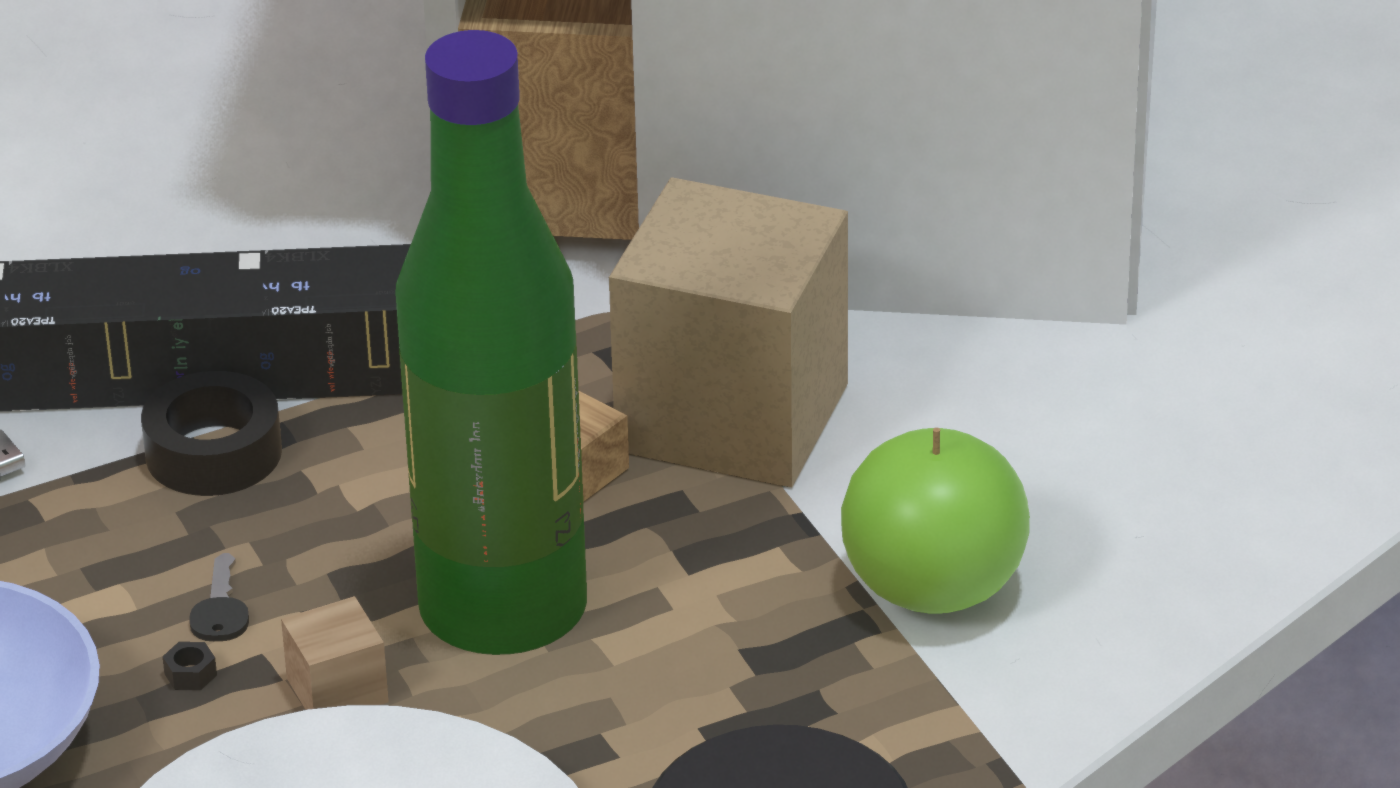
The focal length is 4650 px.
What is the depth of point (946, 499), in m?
1.598
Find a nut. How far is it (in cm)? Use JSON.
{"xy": [188, 658], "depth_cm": 162.0}
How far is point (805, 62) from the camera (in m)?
1.712
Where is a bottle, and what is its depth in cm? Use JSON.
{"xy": [489, 374], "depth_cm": 154.8}
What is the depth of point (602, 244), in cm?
181.6
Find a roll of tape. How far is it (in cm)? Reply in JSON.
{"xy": [211, 456], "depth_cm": 168.5}
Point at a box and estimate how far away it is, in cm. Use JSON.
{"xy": [731, 330], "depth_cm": 165.8}
